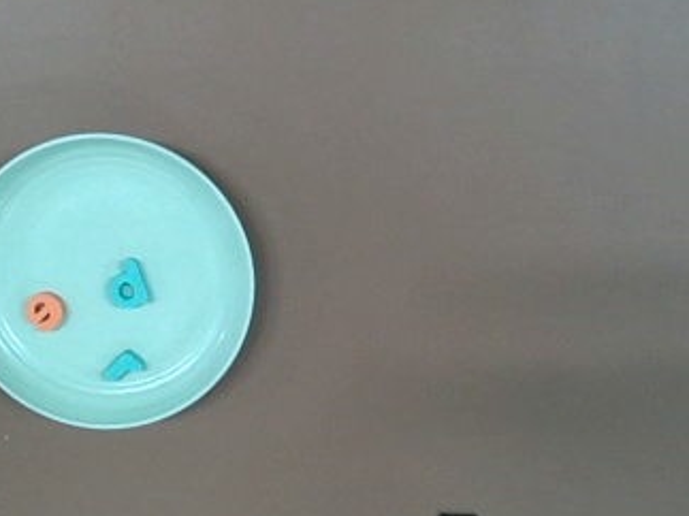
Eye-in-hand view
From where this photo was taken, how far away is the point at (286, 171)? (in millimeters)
roughly 545 mm
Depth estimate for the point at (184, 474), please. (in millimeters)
roughly 584 mm
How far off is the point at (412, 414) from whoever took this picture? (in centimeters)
roughly 58.7 cm
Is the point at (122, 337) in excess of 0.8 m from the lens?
no
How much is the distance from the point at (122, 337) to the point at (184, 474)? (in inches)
roughly 4.3 in
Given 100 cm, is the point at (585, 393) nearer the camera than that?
yes
